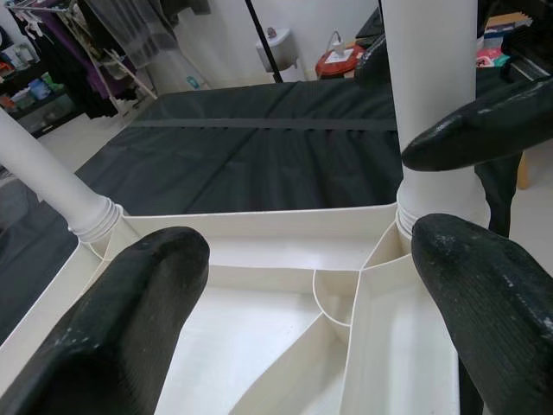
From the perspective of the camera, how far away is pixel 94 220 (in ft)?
0.996

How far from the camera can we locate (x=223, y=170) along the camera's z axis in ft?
1.425

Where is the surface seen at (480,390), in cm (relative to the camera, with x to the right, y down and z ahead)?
(4.0, 3.7, 7.0)

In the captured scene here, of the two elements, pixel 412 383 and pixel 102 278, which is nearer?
pixel 102 278

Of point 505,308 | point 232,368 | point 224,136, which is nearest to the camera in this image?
point 505,308

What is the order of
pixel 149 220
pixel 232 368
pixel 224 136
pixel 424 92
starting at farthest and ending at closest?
pixel 224 136 → pixel 149 220 → pixel 232 368 → pixel 424 92

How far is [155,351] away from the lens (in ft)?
0.227

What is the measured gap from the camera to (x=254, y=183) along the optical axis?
1.267ft

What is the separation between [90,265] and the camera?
0.329 metres

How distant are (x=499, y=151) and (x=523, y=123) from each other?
0.012 m

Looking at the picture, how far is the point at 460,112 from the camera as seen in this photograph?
0.426 feet

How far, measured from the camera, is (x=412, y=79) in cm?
15.1

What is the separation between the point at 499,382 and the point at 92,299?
0.076 metres

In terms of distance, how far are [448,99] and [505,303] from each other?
0.374 feet

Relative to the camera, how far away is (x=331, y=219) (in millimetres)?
245

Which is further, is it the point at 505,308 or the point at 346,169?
the point at 346,169

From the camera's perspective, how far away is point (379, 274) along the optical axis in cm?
19.9

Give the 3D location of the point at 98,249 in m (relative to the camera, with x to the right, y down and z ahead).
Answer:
(-0.167, 0.039, 0.318)

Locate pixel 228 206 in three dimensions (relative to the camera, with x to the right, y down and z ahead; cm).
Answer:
(-5.6, -0.1, 37.5)

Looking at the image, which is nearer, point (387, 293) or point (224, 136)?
point (387, 293)

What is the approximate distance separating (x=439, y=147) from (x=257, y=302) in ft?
0.546

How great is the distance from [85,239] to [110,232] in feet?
0.071

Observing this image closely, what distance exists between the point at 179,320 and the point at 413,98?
13.5cm
